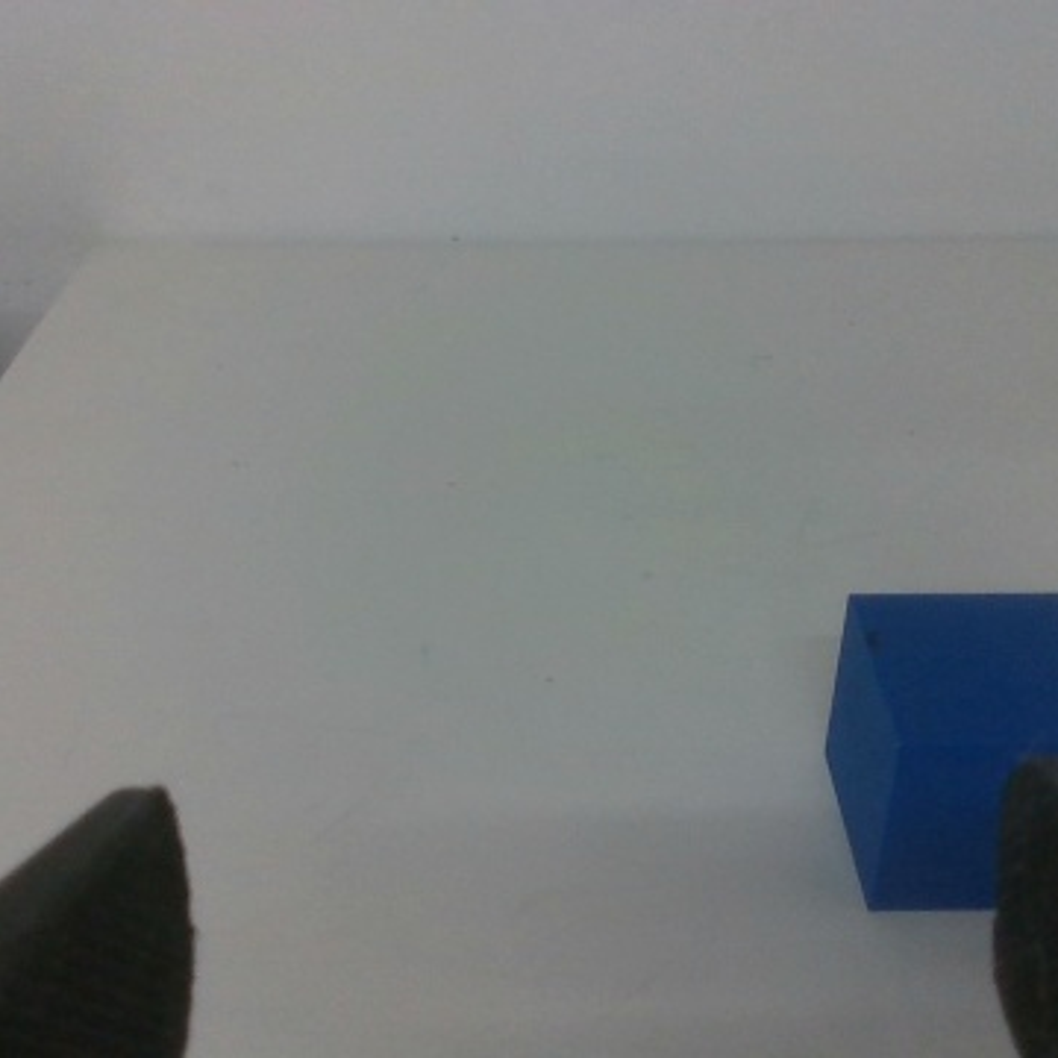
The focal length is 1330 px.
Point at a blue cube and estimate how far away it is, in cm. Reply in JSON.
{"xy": [980, 747], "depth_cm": 26.6}
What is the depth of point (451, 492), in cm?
44.0
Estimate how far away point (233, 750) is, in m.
0.338
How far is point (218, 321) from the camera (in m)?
0.556
